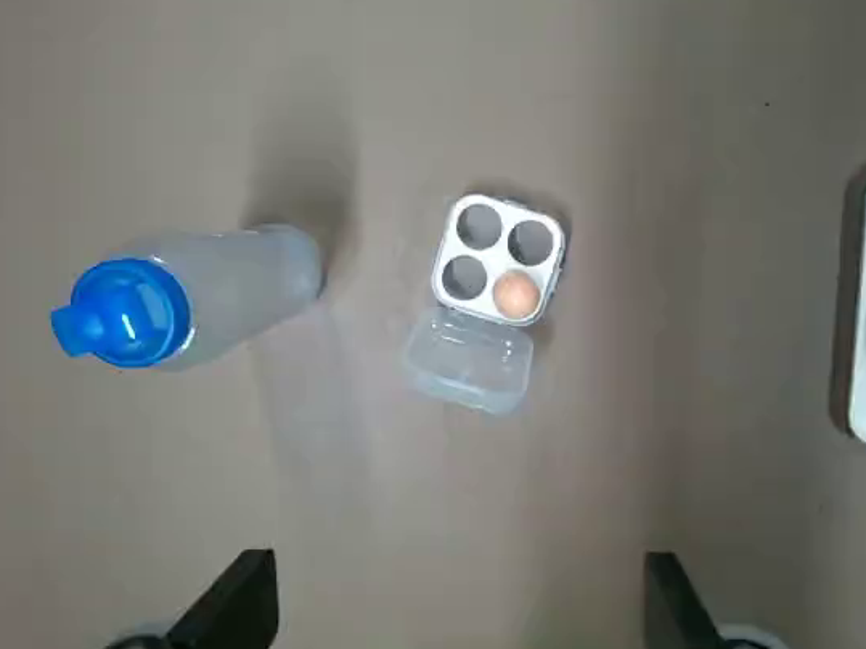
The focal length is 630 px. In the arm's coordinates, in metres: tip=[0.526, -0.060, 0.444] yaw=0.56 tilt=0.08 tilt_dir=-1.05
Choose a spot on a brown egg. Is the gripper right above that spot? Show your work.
Brown egg: at (514, 293)
Where the gripper would land: (497, 319)
Error right in the image ≈ 0.015 m
Error up in the image ≈ 0.025 m
Image right, in the arm's axes = (cos(yaw), sin(yaw)) = (cos(0.56), sin(0.56)) = (0.847, 0.531)
Image up, in the arm's axes = (-sin(yaw), cos(yaw)) = (-0.531, 0.847)
Move = error right × image right + error up × image up = 0.015 × (0.847, 0.531) + 0.025 × (-0.531, 0.847) = (-0.001, 0.029) m
Target = tip + move = (0.526, -0.060) + (-0.001, 0.029) = (0.525, -0.031) m
Length of the move = √((-0.001)² + 0.029²) = 0.029 m
Lined up (within 0.02 m)? 0.029 ≥ 0.02, so no
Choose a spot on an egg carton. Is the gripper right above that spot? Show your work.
Egg carton: at (497, 236)
Where the gripper would land: (497, 319)
Error right in the image ≈ -0.001 m
Error up in the image ≈ 0.072 m
Image right, in the arm's axes = (cos(yaw), sin(yaw)) = (cos(0.56), sin(0.56)) = (0.847, 0.531)
Image up, in the arm's axes = (-sin(yaw), cos(yaw)) = (-0.531, 0.847)
Move = error right × image right + error up × image up = -0.001 × (0.847, 0.531) + 0.072 × (-0.531, 0.847) = (-0.039, 0.060) m
Target = tip + move = (0.526, -0.060) + (-0.039, 0.060) = (0.487, 0.000) m
Length of the move = √((-0.039)² + 0.060²) = 0.072 m
Lined up (within 0.02 m)? 0.072 ≥ 0.02, so no
